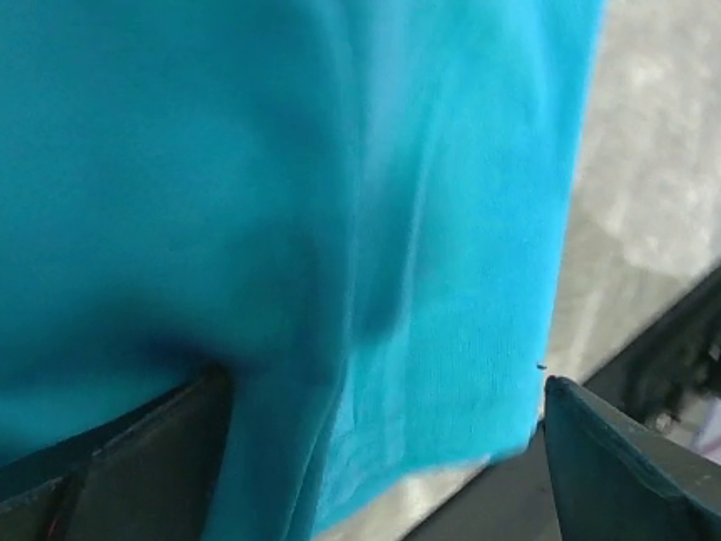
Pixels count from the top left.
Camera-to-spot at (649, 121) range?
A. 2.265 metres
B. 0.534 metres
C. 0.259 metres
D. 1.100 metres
C
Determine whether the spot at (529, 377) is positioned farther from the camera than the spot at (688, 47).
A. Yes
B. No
B
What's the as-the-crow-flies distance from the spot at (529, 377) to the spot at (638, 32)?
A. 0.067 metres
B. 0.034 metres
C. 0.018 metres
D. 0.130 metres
D
